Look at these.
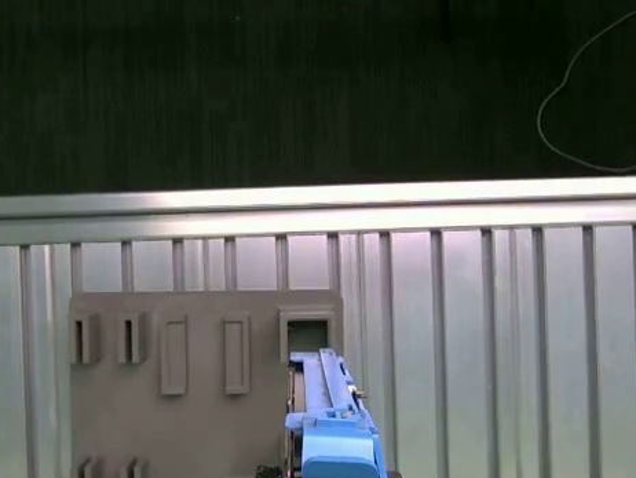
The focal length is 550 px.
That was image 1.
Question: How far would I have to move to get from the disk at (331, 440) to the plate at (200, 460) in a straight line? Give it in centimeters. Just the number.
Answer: 31.2

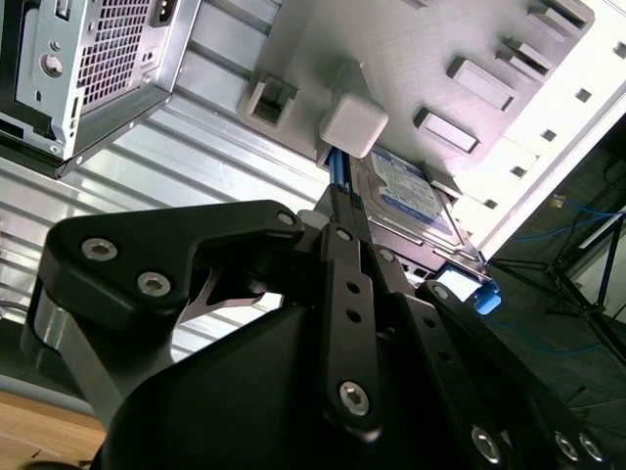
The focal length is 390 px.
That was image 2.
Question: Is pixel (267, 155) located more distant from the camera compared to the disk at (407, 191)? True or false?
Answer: True

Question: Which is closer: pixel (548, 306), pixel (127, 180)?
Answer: pixel (127, 180)

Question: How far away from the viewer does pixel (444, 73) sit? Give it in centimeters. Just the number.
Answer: 31.7

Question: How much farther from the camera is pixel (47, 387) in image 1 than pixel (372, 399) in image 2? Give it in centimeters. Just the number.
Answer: 34.0

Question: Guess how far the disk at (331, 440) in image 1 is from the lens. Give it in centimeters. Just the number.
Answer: 12.8

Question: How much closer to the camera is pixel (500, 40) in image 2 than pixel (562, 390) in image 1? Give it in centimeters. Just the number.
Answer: 12.6

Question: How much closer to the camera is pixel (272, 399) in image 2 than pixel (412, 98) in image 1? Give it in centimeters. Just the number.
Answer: 120.7

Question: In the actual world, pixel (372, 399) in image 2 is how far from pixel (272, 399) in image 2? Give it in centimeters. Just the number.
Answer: 1.7

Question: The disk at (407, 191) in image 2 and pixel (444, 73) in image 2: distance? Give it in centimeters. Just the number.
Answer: 11.1

